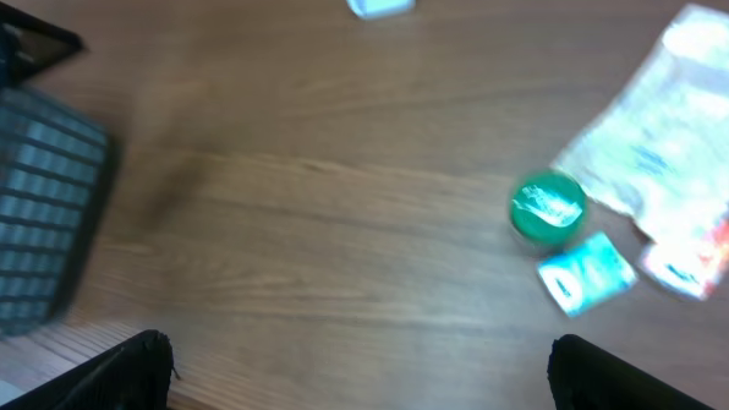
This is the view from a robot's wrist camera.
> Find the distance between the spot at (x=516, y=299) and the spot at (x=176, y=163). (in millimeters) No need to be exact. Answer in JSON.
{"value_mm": 540}
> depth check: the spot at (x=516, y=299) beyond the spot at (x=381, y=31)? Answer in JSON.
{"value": false}
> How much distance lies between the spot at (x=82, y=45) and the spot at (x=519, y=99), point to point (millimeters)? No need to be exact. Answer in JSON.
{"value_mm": 463}
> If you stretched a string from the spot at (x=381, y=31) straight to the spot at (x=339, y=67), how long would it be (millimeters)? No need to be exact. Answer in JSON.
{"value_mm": 78}
